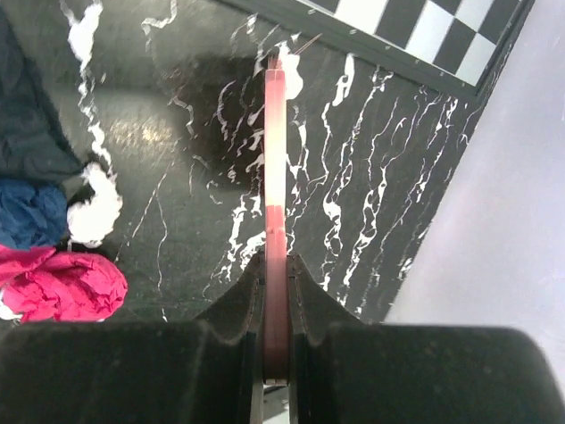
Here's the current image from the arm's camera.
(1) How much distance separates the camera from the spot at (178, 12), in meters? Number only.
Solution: 0.194
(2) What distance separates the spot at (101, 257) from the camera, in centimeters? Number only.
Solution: 23.0
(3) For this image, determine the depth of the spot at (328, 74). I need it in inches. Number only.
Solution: 10.3
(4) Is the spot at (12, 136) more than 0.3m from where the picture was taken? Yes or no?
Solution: No.
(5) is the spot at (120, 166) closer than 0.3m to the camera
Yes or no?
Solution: Yes.
